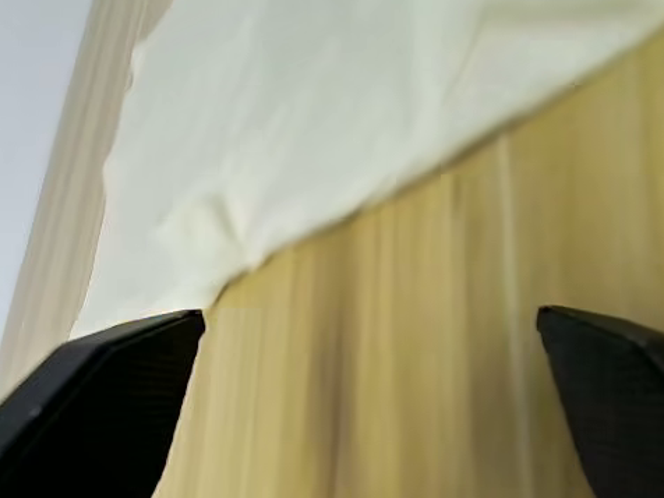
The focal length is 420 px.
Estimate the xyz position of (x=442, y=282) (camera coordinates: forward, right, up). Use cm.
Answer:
(14.6, 3.9, -1.2)

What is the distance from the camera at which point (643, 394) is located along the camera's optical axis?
0.060 metres

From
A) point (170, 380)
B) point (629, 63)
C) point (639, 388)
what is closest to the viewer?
point (639, 388)

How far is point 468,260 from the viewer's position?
0.141m

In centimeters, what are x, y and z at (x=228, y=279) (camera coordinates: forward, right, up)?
(24.6, -5.9, -1.8)

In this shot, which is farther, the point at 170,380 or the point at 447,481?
the point at 447,481

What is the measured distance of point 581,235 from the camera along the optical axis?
0.117 m

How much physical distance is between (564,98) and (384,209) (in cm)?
7.4

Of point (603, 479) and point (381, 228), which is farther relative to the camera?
point (381, 228)

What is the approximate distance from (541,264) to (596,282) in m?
0.016

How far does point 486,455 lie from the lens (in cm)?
11.9

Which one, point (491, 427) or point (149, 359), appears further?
point (491, 427)

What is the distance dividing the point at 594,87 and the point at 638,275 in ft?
0.192

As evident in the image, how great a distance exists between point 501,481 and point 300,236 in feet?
0.441

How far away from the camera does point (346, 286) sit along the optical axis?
7.08 inches

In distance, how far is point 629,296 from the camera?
10.5 centimetres

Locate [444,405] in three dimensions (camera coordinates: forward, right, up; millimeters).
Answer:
(133, 36, -51)

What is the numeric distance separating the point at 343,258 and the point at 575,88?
0.345ft

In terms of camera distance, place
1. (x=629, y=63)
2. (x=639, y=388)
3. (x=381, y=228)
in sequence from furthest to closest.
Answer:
(x=381, y=228)
(x=629, y=63)
(x=639, y=388)

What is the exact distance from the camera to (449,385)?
13.4 centimetres

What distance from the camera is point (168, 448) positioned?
0.269ft

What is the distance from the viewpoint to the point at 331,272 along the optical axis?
0.619 ft
